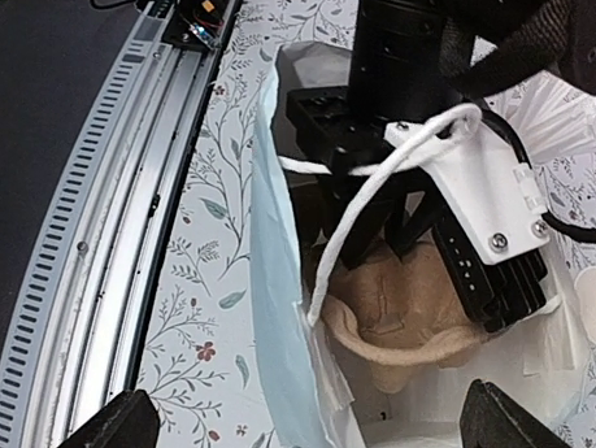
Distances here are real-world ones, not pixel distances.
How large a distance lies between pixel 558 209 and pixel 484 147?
0.489 m

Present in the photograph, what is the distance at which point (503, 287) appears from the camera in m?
0.153

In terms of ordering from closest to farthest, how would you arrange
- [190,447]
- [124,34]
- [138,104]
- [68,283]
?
[190,447]
[68,283]
[138,104]
[124,34]

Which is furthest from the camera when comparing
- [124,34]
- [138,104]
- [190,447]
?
[124,34]

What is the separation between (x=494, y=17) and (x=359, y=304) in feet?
0.607

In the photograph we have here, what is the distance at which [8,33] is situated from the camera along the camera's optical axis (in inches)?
19.95

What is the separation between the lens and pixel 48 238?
40.8 centimetres

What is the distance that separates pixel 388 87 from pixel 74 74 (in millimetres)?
476

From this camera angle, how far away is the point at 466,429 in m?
0.094

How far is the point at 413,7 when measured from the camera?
0.509ft

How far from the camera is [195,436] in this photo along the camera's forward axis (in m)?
0.362

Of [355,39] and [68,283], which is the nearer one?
[355,39]

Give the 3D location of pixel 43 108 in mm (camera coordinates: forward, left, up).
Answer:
(469, 314, 136)

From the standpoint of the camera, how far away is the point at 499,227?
15.3 cm

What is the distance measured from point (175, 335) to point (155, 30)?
1.358 ft

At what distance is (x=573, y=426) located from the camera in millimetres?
425

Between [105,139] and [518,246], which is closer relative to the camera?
[518,246]

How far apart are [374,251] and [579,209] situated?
478 mm

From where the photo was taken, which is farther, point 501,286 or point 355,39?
point 355,39

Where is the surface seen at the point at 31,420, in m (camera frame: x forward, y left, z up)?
(0.332, 0.243, -0.185)

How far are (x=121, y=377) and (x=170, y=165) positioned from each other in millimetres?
231

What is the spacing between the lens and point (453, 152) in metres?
0.167

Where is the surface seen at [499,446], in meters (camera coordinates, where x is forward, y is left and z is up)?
(0.076, -0.040, -0.046)
